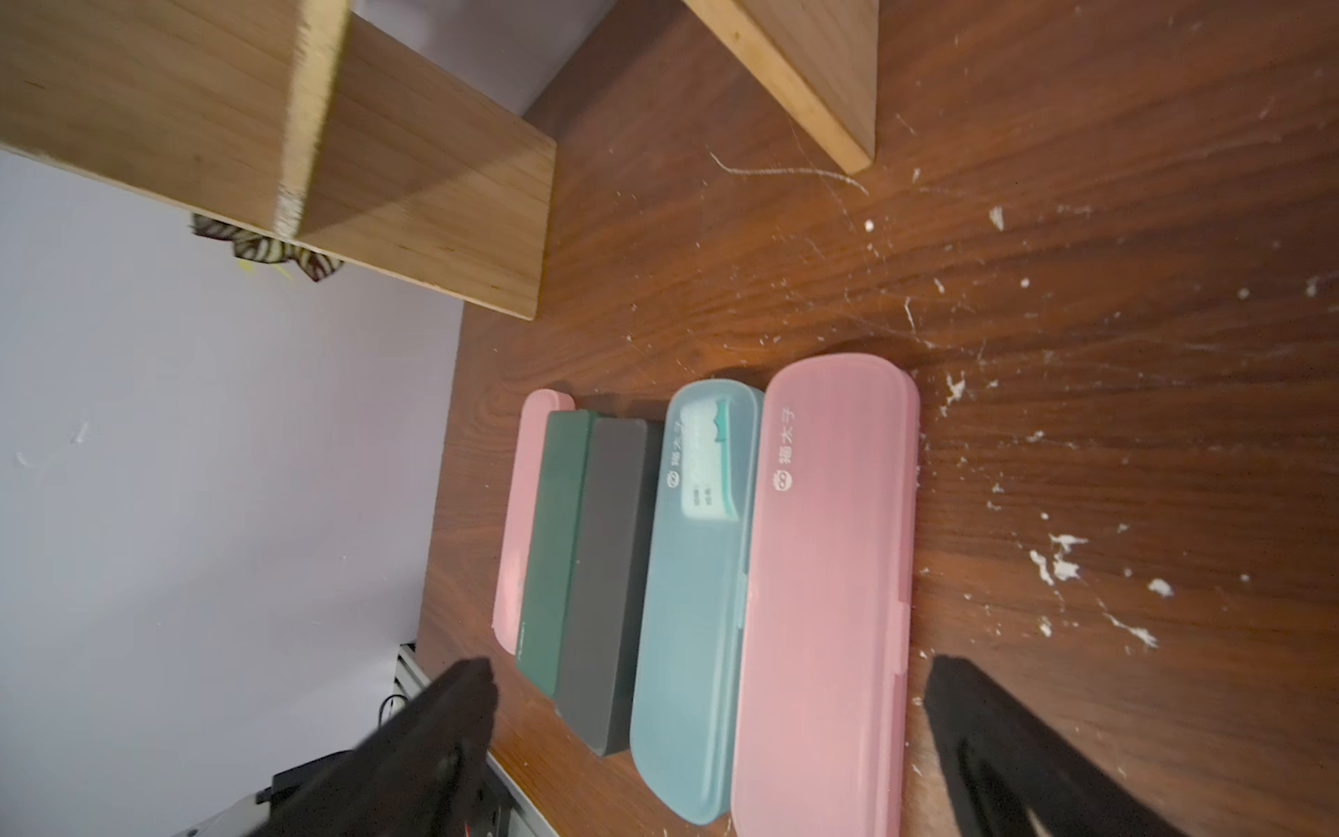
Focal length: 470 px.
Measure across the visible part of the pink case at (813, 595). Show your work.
Physical span ≈ 7.7 cm
Endpoints: (747, 592), (908, 601)
Span in pixels = sqrt((908 - 747)^2 + (601 - 592)^2) = 161 px
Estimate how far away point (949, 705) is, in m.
0.087
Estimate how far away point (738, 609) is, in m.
0.244
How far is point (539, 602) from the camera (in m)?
0.372
